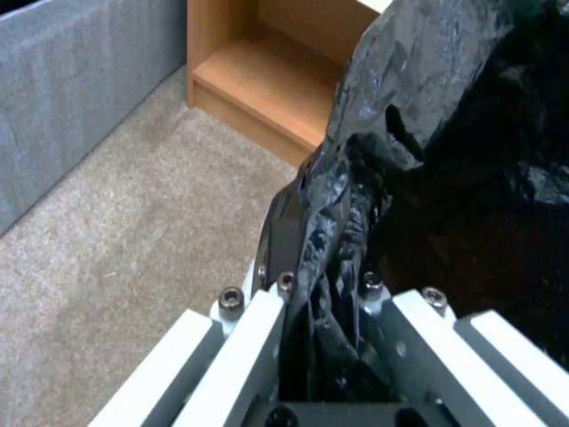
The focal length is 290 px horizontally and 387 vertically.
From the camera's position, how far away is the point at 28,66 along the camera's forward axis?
1.186 ft

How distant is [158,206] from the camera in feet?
1.625

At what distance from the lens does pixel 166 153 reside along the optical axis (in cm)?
56.0

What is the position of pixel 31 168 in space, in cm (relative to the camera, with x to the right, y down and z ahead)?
(-35.8, -4.8, 40.9)

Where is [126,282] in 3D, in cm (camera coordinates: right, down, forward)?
(-22.7, 7.5, 41.7)

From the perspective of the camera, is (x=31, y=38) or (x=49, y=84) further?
(x=49, y=84)

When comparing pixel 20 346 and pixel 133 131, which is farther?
pixel 133 131

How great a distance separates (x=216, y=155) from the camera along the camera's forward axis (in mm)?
588

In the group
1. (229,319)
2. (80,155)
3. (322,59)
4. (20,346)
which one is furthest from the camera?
(322,59)

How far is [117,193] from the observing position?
0.489 m

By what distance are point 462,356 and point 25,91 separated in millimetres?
497

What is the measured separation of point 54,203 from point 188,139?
24.0cm

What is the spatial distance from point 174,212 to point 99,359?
0.199 metres

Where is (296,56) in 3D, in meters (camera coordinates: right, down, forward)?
(0.031, -0.292, 0.725)

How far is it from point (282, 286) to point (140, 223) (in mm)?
439

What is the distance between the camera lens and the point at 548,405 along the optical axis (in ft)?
0.199

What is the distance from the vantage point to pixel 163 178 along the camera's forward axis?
0.527m

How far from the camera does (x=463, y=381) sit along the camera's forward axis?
0.064 m

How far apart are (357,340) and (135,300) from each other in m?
0.396

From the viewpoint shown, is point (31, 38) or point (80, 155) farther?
point (80, 155)

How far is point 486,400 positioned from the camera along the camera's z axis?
0.060 metres

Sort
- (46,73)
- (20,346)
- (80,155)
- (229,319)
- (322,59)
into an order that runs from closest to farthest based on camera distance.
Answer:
1. (229,319)
2. (20,346)
3. (46,73)
4. (80,155)
5. (322,59)

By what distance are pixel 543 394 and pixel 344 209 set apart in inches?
2.45
